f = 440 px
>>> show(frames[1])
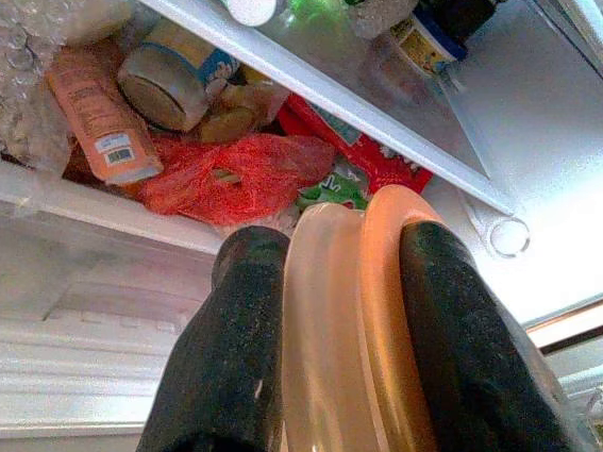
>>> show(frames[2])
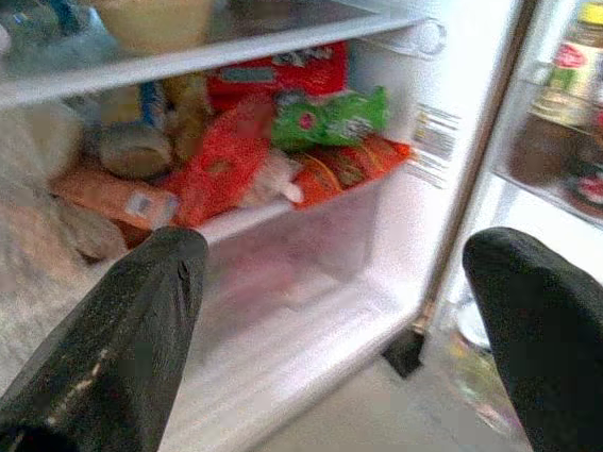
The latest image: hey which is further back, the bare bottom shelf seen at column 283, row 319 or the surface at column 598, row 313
bare bottom shelf seen at column 283, row 319

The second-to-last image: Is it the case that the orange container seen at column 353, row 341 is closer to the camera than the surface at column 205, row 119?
yes

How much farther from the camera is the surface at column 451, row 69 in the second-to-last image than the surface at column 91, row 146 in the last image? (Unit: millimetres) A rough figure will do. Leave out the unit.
85

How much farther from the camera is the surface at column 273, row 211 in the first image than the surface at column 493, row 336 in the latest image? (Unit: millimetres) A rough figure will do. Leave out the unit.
342

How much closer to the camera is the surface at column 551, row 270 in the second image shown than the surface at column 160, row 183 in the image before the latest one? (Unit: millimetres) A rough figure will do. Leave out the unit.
340

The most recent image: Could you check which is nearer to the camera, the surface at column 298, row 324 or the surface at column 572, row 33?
surface at column 572, row 33

